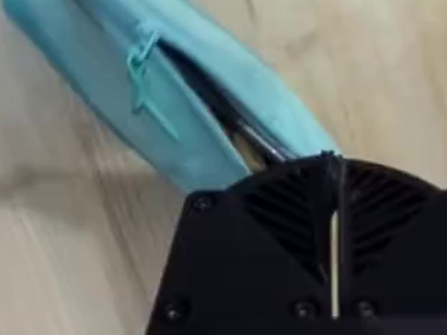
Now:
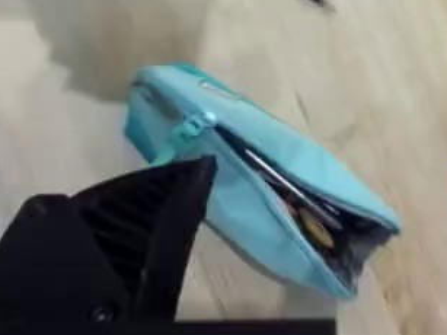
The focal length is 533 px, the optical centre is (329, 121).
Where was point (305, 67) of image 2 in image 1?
out of view
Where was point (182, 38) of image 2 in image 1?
out of view
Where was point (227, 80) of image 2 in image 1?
out of view
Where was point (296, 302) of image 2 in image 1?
hidden
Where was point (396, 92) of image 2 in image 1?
out of view
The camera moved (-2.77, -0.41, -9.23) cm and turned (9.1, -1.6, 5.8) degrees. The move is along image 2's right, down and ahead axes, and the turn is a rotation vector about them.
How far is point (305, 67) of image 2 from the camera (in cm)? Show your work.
Same point in image 1: out of view, so can't triangulate
Estimated depth ~ 49.6 cm
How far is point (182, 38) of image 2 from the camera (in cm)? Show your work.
Same point in image 1: out of view, so can't triangulate
Estimated depth ~ 45.6 cm
